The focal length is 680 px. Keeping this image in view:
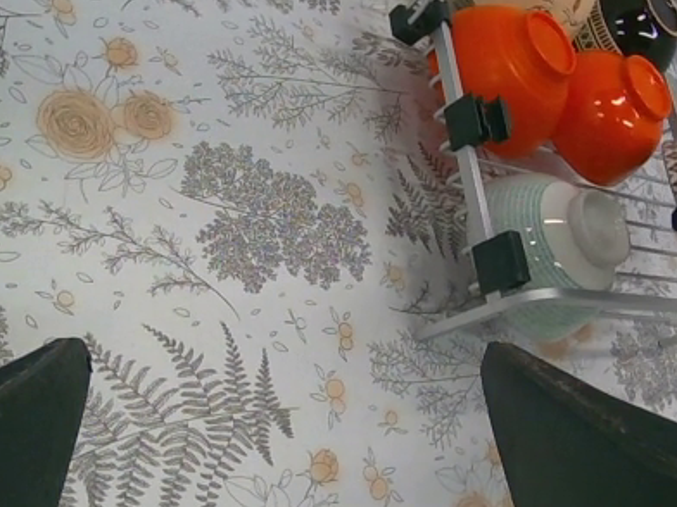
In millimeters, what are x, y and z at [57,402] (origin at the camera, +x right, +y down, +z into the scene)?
(-55, 29, 128)

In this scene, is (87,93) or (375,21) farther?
(375,21)

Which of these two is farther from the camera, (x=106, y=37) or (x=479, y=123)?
(x=479, y=123)

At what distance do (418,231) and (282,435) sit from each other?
180 mm

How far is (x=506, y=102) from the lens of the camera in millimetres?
441

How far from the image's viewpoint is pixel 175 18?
0.399 meters

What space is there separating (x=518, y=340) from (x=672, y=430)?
0.408 m

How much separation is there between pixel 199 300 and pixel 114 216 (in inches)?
2.38

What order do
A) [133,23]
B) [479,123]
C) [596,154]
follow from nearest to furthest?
[133,23] → [479,123] → [596,154]

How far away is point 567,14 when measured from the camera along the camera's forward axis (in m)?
0.513

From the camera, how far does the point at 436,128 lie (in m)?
0.516

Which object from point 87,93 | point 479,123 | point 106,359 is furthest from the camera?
point 479,123

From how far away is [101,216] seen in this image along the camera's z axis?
32.9 centimetres

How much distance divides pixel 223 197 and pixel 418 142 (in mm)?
178

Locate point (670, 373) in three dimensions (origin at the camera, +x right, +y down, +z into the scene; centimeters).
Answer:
(29.0, 10.5, 60.6)

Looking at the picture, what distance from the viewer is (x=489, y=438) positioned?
0.443 m

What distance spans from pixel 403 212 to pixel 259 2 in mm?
168

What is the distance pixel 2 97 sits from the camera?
0.318m

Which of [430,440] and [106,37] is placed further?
[430,440]

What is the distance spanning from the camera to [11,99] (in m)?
0.320

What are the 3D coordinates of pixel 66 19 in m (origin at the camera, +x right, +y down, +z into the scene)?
(-0.145, -0.124, 0.353)

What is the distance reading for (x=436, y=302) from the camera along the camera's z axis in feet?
1.490

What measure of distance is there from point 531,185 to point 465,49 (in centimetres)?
9.9
